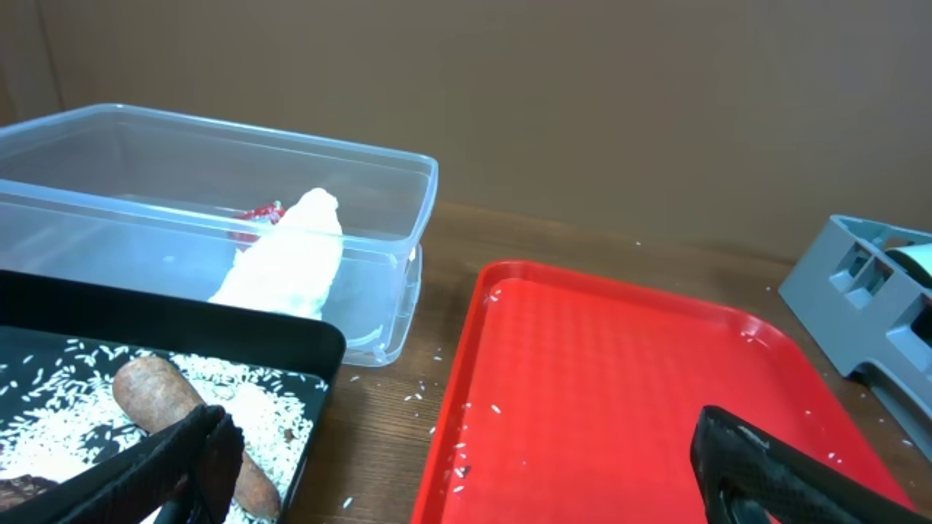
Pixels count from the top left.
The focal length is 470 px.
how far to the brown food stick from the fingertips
approx 9.2 inches
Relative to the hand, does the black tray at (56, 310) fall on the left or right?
It's left for the black tray.
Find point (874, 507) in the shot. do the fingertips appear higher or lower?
In the shot, the fingertips appear higher than point (874, 507).
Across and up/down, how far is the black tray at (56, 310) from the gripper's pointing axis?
Shift 10.7 inches left and 3.6 inches down.
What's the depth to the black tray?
Around 12.2 inches.
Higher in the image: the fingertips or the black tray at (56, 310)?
In the image, the black tray at (56, 310) appears higher than the fingertips.
